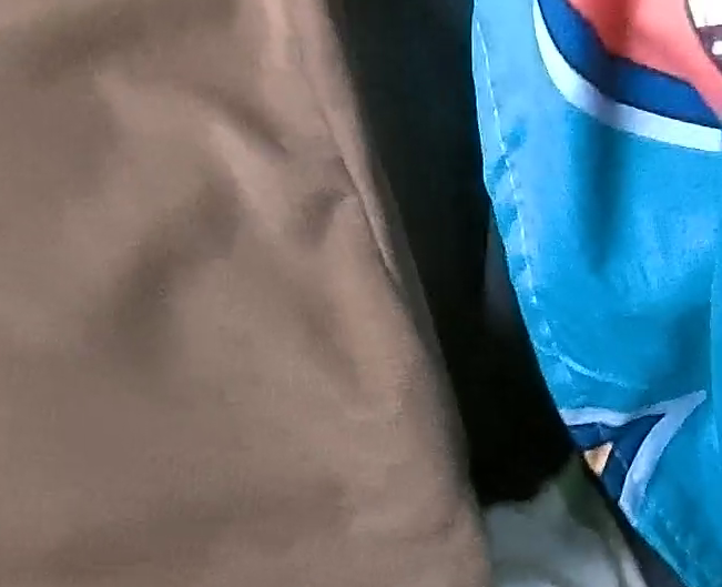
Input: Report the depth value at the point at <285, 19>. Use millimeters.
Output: 282
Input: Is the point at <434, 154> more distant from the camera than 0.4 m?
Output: No.
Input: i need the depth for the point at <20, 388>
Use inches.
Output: 9
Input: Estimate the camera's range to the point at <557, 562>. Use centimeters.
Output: 28
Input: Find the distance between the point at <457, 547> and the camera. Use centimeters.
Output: 21
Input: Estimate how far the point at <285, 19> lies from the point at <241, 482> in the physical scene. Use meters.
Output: 0.16
